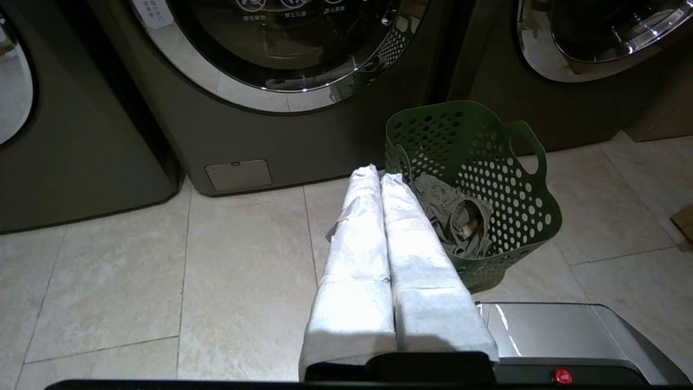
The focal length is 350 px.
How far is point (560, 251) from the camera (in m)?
0.960
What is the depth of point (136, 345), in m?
0.794
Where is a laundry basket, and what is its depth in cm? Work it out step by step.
Location: (504, 216)
Edges: (428, 106), (530, 253)
Apparent size = sqrt((530 - 428)^2 + (253 - 106)^2) = 179 px
Physical size: about 40.2 cm
Depth = focal length * physical size / apparent size = 350 * 40.2 / 179 = 78.6 cm
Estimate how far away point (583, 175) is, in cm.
111.6
